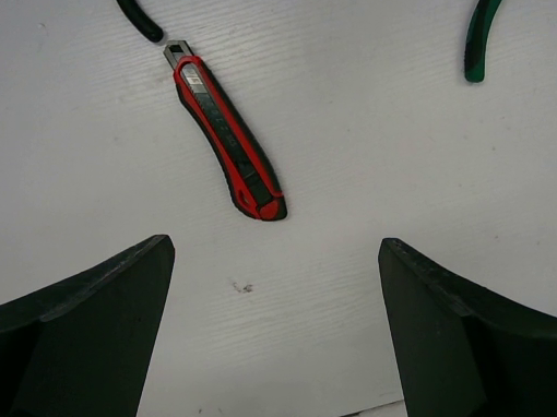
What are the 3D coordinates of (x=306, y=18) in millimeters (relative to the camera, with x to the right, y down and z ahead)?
(22, -148, 325)

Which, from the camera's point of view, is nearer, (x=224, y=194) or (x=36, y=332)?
(x=36, y=332)

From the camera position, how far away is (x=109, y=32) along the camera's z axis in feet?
1.094

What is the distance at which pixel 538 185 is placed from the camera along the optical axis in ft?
1.108

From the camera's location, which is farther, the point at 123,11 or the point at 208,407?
the point at 208,407

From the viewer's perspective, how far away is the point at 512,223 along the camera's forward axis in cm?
34.4

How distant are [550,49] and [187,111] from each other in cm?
29.0

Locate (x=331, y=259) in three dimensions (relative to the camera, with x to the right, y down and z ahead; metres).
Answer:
(0.044, 0.042, 0.355)

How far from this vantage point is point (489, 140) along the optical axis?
334 mm

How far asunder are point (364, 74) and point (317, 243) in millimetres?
141

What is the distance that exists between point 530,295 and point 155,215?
1.053 ft

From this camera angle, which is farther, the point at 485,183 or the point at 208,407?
the point at 208,407

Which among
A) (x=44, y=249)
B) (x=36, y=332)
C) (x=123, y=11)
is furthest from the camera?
(x=44, y=249)

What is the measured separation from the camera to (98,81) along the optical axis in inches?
13.39

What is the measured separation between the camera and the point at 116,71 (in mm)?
338

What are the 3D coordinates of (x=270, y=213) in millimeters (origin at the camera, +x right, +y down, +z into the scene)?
(-6, 4, 338)

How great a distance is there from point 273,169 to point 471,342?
0.892 feet

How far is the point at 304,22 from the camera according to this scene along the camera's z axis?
0.326 metres

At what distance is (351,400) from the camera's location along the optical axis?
37.5cm

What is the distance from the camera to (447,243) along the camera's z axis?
34.9 centimetres

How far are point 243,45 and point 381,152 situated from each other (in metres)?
0.138

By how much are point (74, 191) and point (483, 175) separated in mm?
335

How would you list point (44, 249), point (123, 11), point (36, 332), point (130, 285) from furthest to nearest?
point (44, 249) → point (123, 11) → point (130, 285) → point (36, 332)
